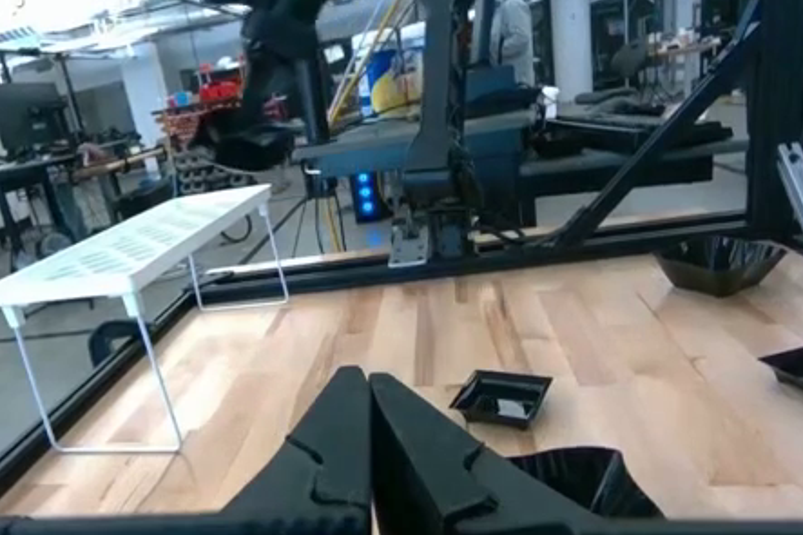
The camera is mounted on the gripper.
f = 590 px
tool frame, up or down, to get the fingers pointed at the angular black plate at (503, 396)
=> down
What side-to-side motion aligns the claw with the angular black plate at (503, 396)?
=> right 12.2 centimeters
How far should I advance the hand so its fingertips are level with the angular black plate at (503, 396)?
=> 28.2 centimeters
